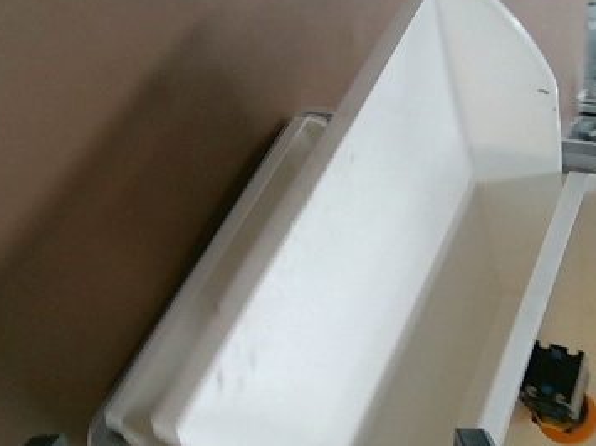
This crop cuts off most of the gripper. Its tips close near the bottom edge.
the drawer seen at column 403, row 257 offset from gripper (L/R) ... 6.6cm to the right
